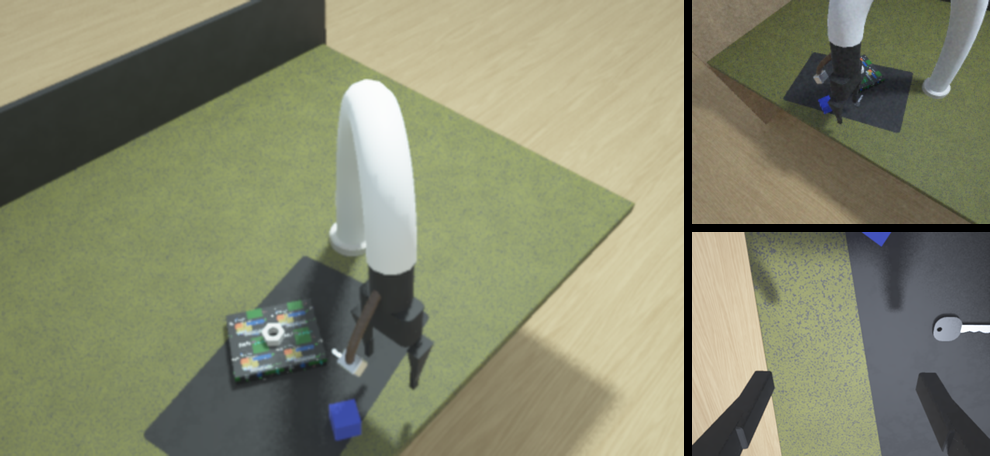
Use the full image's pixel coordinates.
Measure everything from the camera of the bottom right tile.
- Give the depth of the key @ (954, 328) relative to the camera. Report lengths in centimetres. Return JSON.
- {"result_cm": 16.3}
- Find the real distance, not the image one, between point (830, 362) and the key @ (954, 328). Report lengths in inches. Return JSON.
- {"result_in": 4.1}
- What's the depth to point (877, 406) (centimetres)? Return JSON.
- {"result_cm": 21.2}
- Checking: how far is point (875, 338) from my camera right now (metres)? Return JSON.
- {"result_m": 0.177}
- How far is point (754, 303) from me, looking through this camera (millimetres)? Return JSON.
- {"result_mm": 859}
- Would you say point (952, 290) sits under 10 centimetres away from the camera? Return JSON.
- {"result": false}
